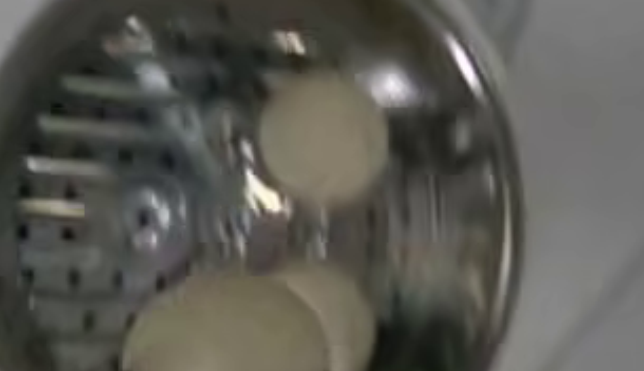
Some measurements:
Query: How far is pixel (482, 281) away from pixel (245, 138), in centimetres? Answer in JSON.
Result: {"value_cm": 15.5}
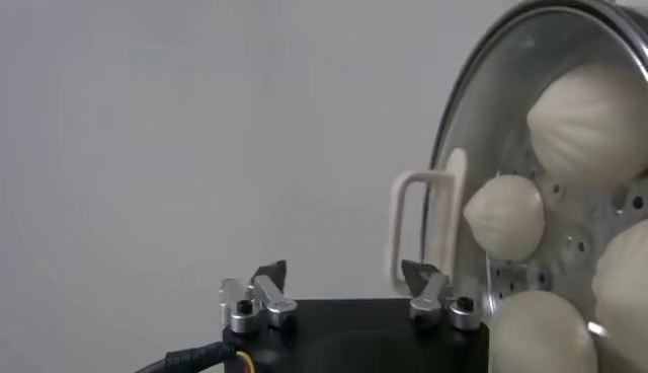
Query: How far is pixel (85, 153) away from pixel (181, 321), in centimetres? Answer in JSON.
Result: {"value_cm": 34.3}
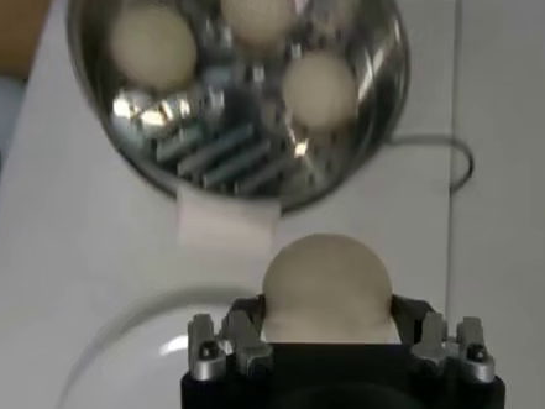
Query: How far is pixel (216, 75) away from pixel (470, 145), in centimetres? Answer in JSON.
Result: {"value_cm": 41.6}
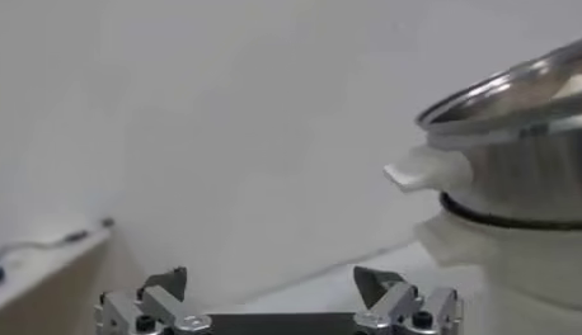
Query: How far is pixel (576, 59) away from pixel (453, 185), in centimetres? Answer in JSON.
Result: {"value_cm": 24.3}
